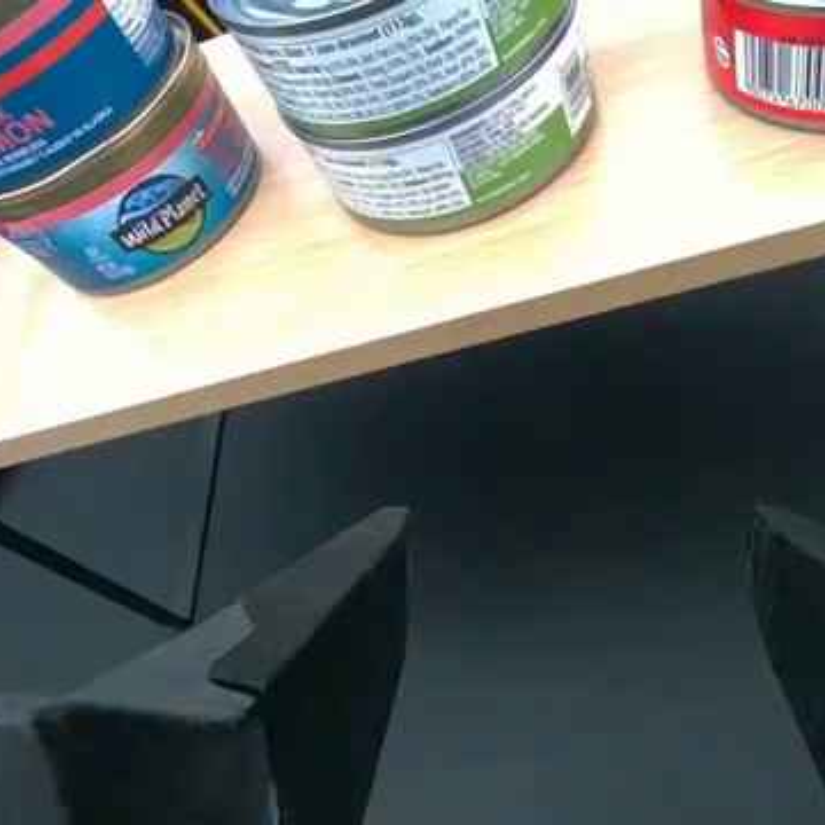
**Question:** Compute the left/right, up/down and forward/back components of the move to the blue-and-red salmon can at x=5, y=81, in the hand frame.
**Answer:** In the end effector's own frame, reaching the blue-and-red salmon can at x=5, y=81 takes a move of 13.3 centimetres to the left, 7.2 centimetres up and 10.1 centimetres forward.

